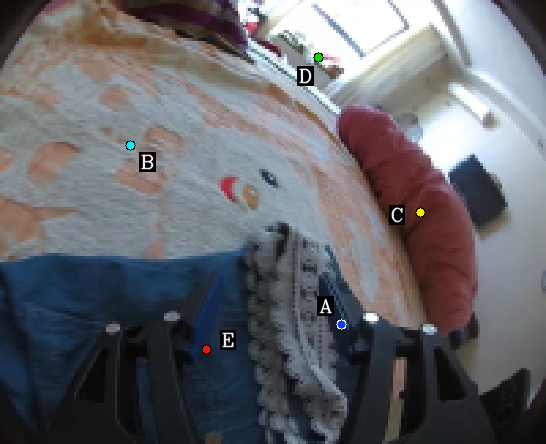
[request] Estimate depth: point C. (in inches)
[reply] 24.0
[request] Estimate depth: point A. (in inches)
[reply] 3.1
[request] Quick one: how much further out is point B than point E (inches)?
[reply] 2.1
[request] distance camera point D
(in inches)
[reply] 87.2
